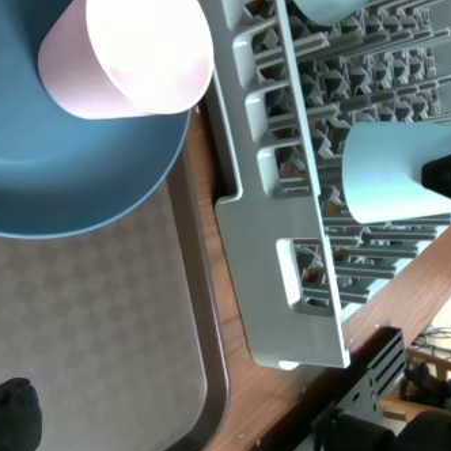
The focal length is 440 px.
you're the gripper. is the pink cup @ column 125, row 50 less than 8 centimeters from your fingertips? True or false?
false
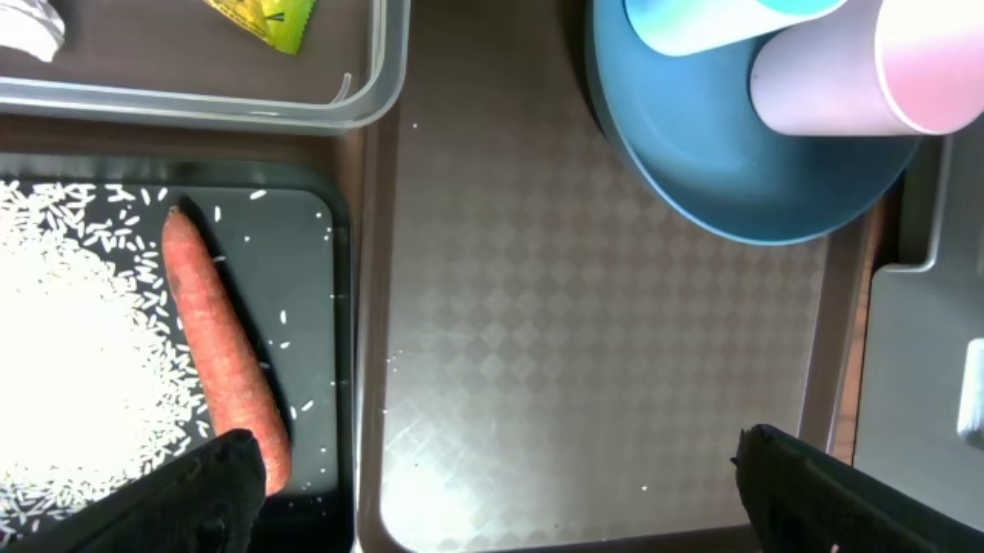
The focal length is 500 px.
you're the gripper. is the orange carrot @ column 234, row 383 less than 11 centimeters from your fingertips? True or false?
false
